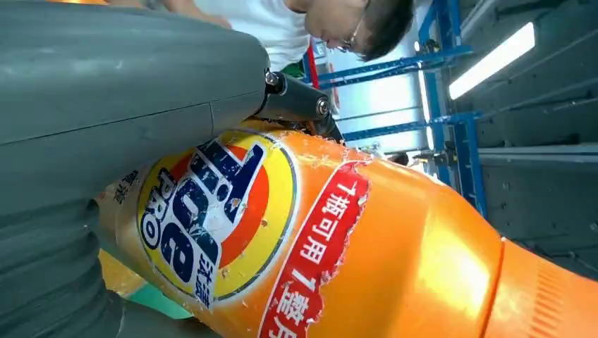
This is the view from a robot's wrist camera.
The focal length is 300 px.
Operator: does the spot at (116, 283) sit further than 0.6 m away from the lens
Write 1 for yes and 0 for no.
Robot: 0
